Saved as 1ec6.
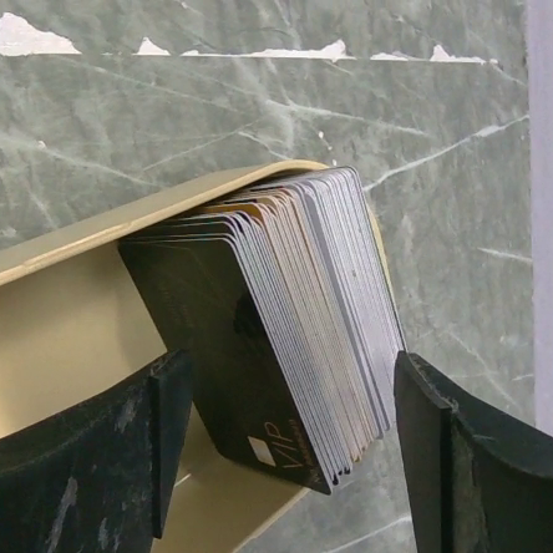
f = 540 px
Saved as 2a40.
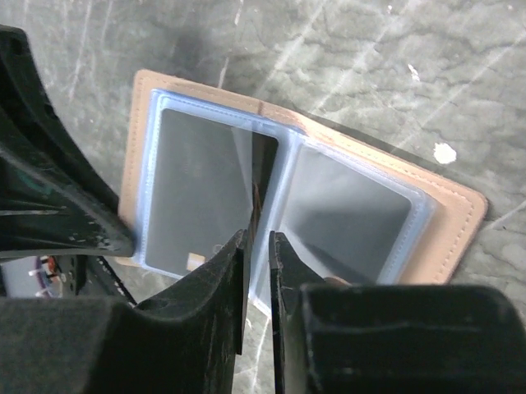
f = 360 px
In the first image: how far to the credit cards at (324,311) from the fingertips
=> 0.017 m.
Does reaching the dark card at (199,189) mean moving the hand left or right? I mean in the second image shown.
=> left
